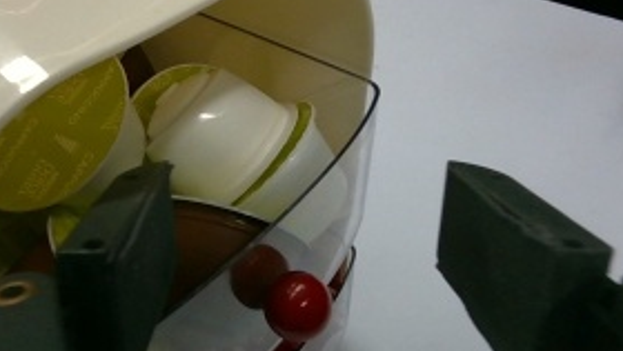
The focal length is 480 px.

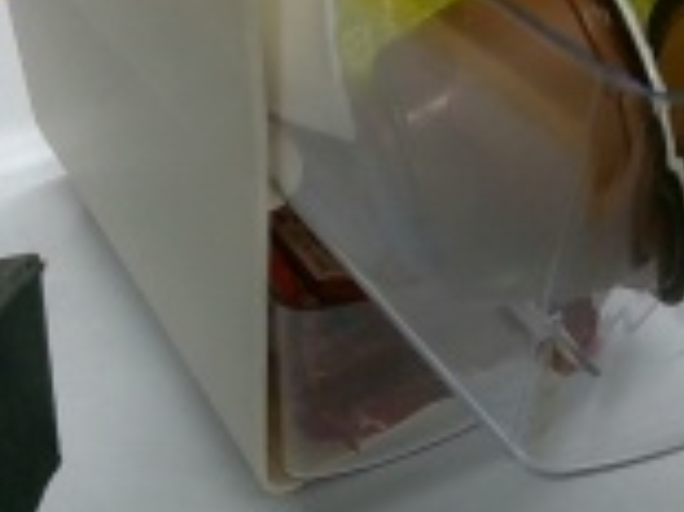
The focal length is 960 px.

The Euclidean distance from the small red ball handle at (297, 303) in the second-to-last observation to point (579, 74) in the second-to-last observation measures 41.1 cm.
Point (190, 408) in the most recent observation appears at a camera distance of 25.2 cm.
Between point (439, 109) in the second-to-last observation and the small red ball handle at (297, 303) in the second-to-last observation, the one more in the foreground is the small red ball handle at (297, 303) in the second-to-last observation.
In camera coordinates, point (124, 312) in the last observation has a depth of 27.5 cm.
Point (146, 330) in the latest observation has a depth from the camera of 27.1 cm.
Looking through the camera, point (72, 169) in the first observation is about 12.3 cm away.
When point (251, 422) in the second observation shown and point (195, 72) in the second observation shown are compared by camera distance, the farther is point (251, 422) in the second observation shown.
